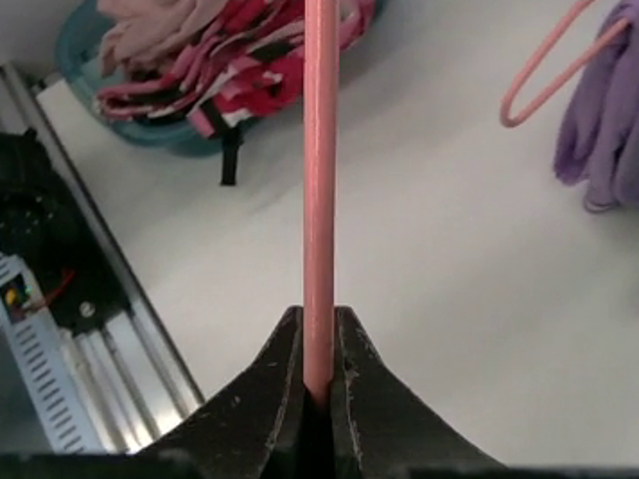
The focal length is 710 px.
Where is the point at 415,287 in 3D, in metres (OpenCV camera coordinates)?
(0.083, 0.041, 0.606)

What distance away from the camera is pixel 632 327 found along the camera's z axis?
0.55 meters

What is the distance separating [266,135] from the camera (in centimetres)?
72.4

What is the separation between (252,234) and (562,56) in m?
0.35

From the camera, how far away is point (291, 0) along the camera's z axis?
1.962 ft

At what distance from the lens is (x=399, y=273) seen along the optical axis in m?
0.62

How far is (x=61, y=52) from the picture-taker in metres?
0.73

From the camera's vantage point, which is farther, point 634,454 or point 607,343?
point 607,343

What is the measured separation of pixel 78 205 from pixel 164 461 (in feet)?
2.44

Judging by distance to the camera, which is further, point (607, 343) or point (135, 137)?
point (135, 137)

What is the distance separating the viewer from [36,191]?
59.7cm

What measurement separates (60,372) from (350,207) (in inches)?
12.03

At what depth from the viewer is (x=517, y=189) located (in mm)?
627

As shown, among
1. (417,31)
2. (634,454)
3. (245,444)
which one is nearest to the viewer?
(245,444)

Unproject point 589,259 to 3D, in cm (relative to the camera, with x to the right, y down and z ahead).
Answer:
(22.5, 1.6, 58.0)

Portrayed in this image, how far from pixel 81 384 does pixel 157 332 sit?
0.08m

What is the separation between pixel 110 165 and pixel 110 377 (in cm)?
23.8

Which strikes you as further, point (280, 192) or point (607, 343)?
point (280, 192)

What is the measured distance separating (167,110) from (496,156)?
30.6 centimetres

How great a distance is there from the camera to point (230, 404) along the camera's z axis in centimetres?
9.2

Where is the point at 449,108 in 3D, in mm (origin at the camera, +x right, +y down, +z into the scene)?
(128, -129, 685)

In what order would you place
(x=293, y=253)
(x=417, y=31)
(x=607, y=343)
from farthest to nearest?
(x=417, y=31) → (x=293, y=253) → (x=607, y=343)

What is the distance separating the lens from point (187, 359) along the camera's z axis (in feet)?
2.06
